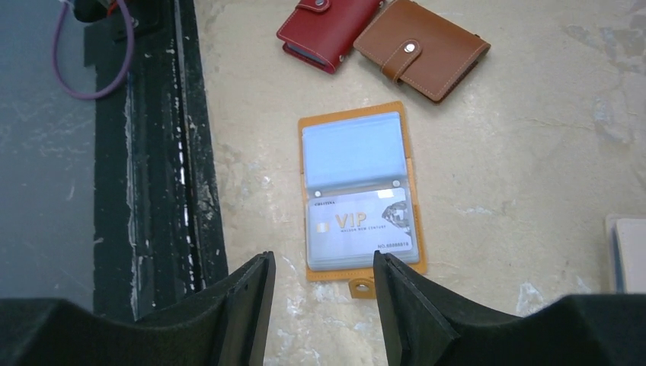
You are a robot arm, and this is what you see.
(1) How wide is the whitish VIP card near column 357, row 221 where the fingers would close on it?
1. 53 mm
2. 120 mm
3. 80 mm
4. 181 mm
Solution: 1.
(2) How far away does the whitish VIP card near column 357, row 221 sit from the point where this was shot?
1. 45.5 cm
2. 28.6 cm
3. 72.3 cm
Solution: 2.
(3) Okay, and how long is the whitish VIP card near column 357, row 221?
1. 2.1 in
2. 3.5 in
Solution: 2.
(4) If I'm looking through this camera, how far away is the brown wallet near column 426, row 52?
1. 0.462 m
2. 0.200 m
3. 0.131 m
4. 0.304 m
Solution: 4.
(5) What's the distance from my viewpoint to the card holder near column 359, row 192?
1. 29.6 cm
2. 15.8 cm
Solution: 1.
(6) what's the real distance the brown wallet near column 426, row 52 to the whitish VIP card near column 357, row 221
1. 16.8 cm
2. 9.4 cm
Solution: 1.
